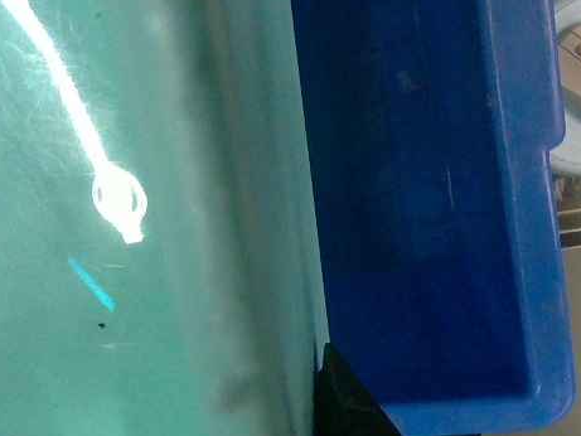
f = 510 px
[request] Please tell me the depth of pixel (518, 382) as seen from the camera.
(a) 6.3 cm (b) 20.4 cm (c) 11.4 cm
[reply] b
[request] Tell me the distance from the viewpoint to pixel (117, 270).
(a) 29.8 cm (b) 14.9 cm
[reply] b
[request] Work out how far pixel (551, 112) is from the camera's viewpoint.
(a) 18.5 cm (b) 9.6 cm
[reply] a
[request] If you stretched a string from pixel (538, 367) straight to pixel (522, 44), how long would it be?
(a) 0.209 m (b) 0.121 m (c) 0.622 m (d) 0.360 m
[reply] b
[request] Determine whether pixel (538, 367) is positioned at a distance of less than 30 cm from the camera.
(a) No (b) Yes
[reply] b
